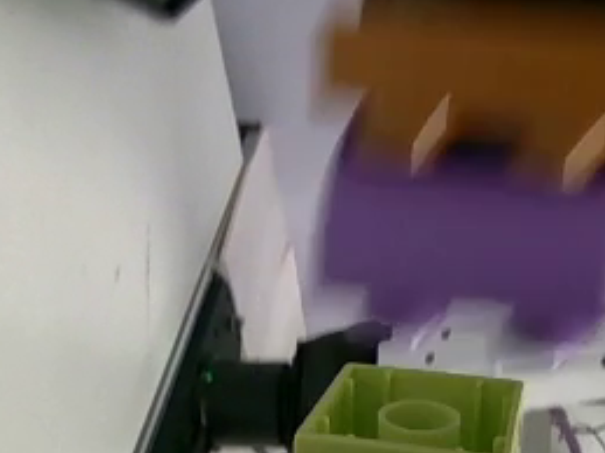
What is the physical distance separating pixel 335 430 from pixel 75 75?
1.284 feet

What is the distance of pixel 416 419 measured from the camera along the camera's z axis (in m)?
0.138

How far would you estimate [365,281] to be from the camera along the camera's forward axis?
0.306ft

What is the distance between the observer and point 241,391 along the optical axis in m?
0.616

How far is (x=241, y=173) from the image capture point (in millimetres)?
785

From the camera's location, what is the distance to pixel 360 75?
0.297 ft

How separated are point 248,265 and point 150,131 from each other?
205 millimetres

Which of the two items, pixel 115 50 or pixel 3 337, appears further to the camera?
pixel 115 50

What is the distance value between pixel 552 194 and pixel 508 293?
11 mm

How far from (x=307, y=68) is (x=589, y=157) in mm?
709

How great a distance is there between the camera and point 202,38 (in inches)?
27.63

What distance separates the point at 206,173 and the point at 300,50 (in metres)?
0.145

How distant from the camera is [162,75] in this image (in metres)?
0.618

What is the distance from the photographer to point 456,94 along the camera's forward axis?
0.288 feet

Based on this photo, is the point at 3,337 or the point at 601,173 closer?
the point at 601,173

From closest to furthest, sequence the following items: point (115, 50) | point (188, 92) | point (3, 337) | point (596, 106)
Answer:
point (596, 106) → point (3, 337) → point (115, 50) → point (188, 92)

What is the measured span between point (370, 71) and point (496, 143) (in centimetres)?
1.4

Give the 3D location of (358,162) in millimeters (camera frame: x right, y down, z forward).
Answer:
(6, -6, 93)

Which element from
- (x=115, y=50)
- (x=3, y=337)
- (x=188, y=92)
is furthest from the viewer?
(x=188, y=92)

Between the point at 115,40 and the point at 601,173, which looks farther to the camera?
the point at 115,40

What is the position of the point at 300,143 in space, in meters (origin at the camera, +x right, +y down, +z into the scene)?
(0.001, -0.071, 0.837)

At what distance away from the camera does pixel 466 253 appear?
8.8 centimetres

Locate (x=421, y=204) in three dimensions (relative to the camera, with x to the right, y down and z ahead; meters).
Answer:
(0.012, -0.002, 0.089)
